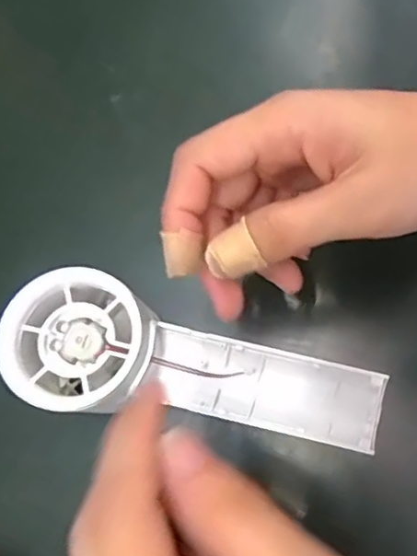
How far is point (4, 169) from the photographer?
0.358 meters

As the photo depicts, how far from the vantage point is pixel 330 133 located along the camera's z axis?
7.82 inches

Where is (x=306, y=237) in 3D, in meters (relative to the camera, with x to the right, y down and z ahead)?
(0.036, -0.014, 0.203)

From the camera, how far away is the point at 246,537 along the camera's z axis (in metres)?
0.156

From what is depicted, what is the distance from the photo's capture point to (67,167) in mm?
368

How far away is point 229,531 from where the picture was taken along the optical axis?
0.513 ft

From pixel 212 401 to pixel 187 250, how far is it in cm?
7.9

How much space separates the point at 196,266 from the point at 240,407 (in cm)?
7.5

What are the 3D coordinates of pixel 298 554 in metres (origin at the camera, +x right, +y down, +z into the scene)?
(0.025, 0.075, 0.155)

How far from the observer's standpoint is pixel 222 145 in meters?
0.205

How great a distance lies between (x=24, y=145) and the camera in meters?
0.366

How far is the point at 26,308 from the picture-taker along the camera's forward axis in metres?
0.255

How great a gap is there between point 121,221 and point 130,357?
0.446 feet

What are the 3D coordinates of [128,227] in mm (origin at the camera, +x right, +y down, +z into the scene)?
(-45, -30, 363)

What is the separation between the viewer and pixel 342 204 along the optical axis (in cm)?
19.9
